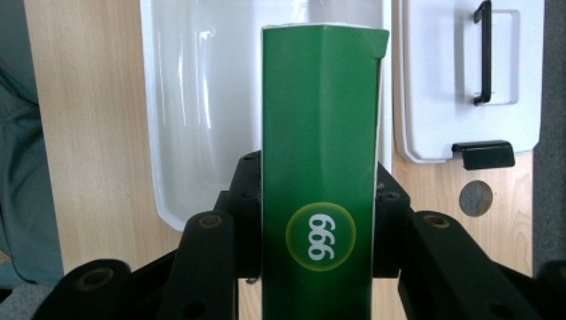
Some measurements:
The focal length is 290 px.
1. How far back from the lens is the spot at pixel (252, 184)? Tell me briefly.
3.6 inches.
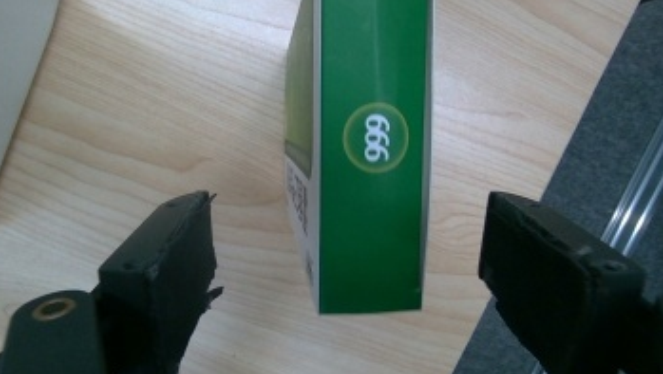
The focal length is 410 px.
2. How far back from the lens is the spot at pixel (200, 361)? Tell me briefly.
9.9 inches.
